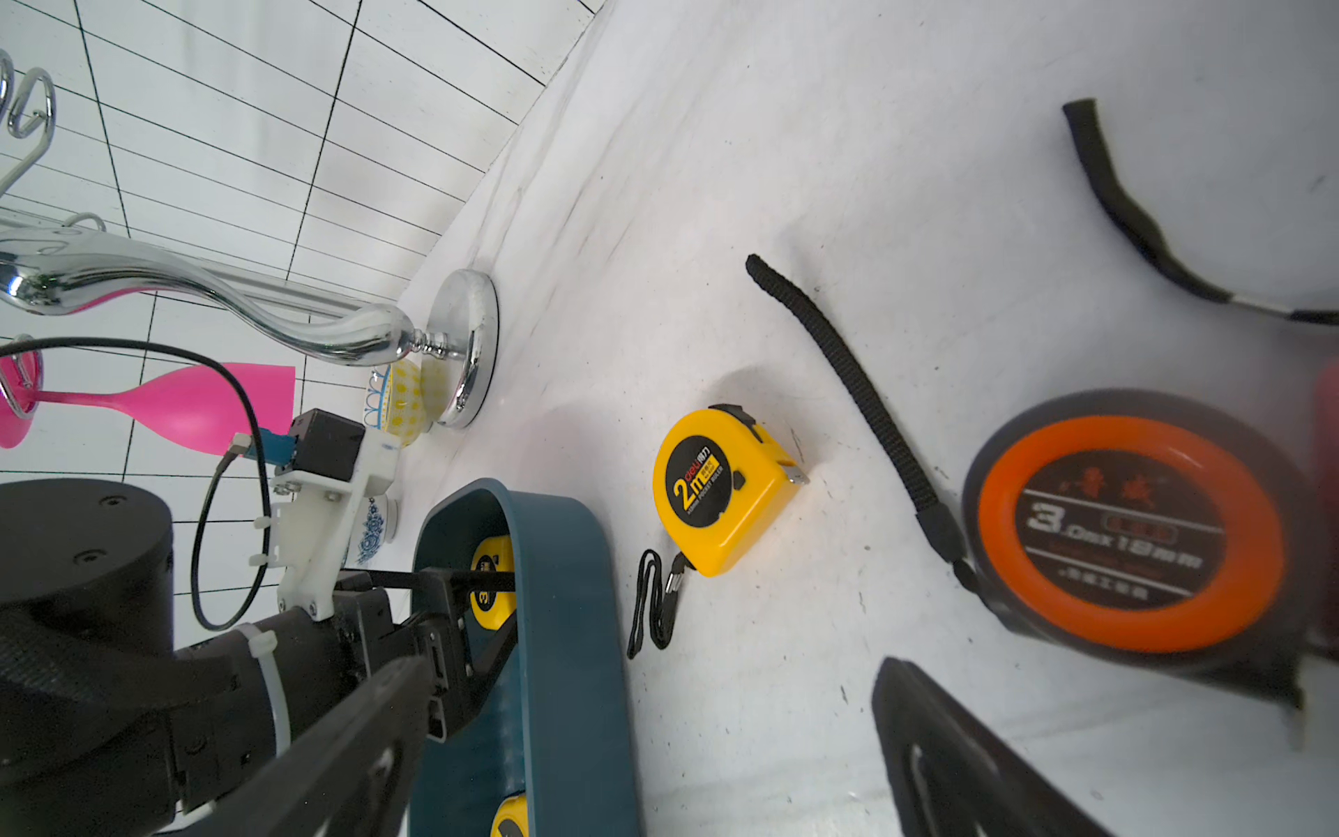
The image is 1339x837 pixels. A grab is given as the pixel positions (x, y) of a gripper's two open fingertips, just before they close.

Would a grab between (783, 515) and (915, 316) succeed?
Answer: No

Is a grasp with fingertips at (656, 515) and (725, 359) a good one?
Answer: No

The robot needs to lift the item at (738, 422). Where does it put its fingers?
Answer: [[721, 393], [807, 511]]

